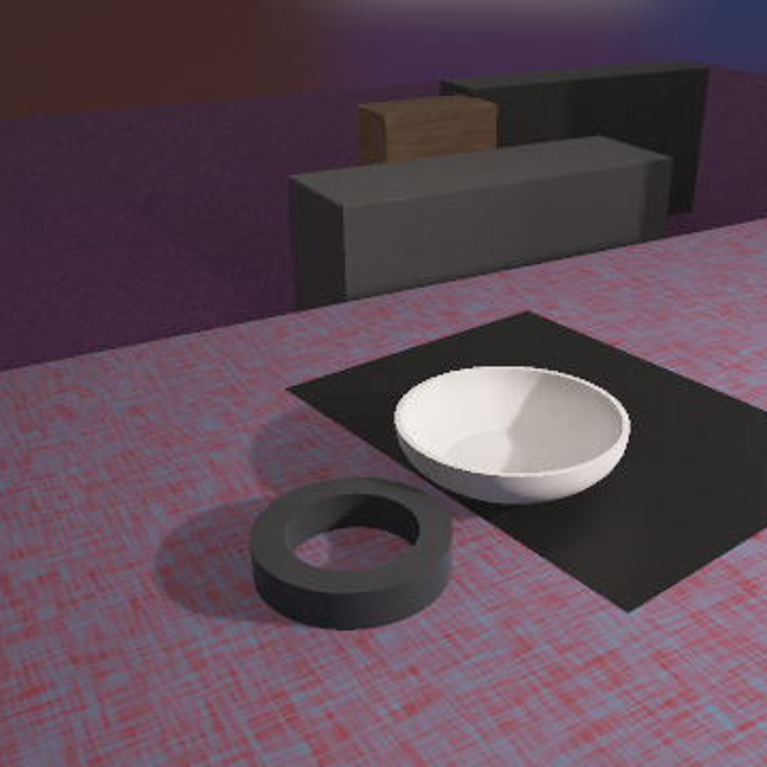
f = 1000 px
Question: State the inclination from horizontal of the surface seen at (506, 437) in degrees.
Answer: 3

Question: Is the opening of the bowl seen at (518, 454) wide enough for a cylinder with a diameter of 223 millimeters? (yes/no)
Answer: no

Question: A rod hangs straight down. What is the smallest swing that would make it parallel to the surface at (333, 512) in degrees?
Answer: 0

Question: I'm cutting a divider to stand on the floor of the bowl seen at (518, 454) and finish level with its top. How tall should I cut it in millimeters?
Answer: 36

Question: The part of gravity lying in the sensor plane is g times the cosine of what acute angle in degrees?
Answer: 26

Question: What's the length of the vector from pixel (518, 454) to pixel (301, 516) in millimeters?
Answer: 163

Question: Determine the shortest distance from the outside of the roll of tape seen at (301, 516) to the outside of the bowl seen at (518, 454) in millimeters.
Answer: 12

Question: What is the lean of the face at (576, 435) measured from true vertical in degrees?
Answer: 56

